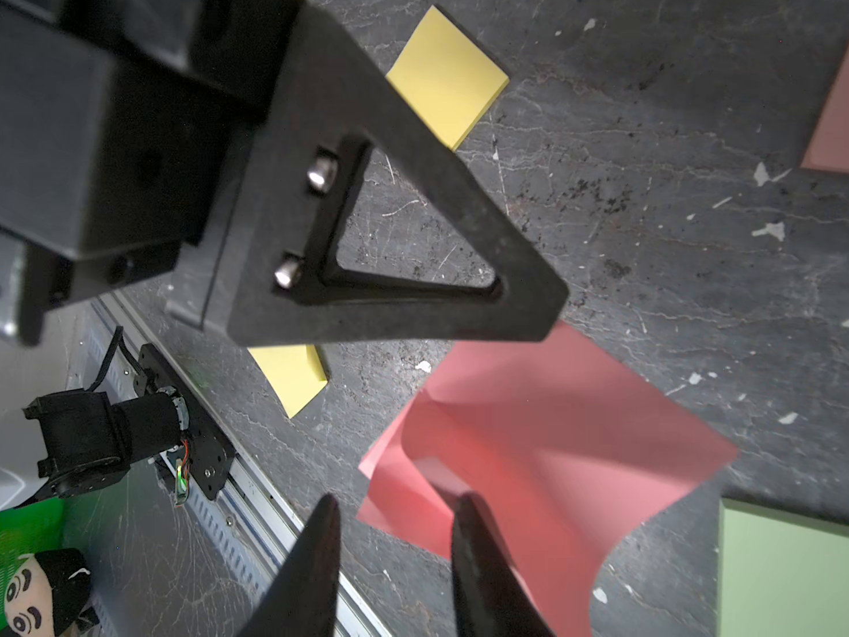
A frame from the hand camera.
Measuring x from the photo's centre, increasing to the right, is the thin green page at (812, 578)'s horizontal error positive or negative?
positive

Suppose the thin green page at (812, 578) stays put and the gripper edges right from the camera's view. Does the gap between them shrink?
yes

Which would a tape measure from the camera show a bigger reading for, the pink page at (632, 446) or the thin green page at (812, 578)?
the thin green page

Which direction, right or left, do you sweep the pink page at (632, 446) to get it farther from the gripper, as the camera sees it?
right

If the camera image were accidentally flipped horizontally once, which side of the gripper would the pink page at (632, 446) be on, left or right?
left

